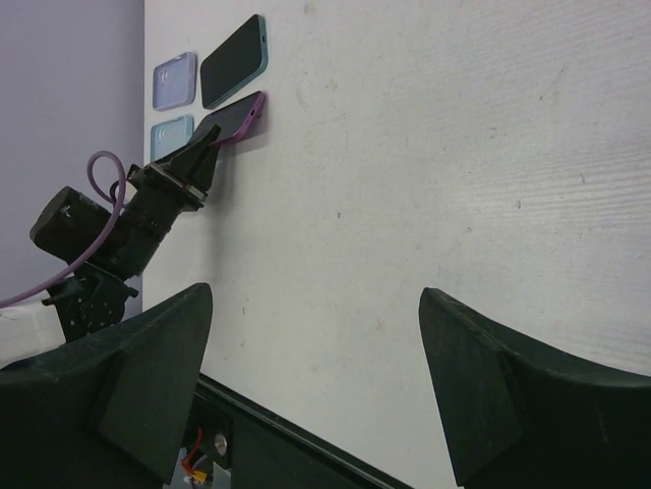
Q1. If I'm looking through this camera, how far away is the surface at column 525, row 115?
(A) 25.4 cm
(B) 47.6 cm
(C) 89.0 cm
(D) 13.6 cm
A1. (A)

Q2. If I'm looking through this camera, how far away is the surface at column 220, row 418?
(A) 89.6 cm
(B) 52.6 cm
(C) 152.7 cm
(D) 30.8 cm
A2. (B)

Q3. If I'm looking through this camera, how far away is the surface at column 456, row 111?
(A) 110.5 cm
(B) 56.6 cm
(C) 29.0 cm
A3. (C)

